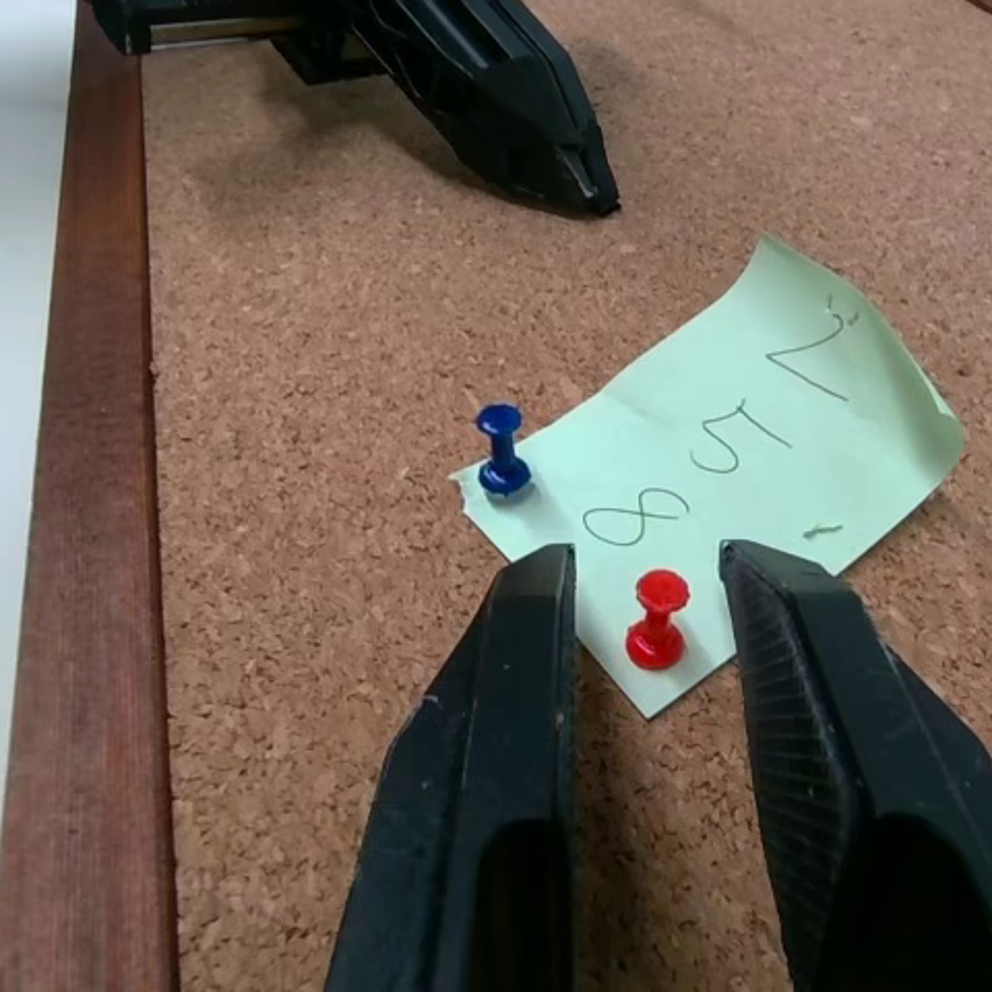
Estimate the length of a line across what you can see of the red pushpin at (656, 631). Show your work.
True size ≈ 1.3 cm
Edge pixels: (653, 670), (661, 569)
Size in pixels = √((661 − 653)² + (670 − 569)²) = 101 px
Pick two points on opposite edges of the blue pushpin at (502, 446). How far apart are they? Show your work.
True size ≈ 1.4 cm
Edge pixels: (501, 403), (505, 496)
Size in pixels = √((505 − 501)² + (496 − 403)²) = 93 px
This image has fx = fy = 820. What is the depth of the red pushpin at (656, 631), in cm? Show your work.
Distance = focal length × true size / size in pixels = 820 × 1.3 / 101 = 10.6 cm
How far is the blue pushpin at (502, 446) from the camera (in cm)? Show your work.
Distance = focal length × true size / size in pixels = 820 × 1.4 / 93 = 12.3 cm
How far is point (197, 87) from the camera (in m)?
0.229
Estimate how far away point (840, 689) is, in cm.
6.9
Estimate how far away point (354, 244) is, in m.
0.175
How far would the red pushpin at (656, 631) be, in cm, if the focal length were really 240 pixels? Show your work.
Distance = focal length × true size / size in pixels = 240 × 1.3 / 101 = 3.1 cm
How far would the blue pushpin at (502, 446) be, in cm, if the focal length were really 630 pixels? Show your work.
Distance = focal length × true size / size in pixels = 630 × 1.4 / 93 = 9.5 cm
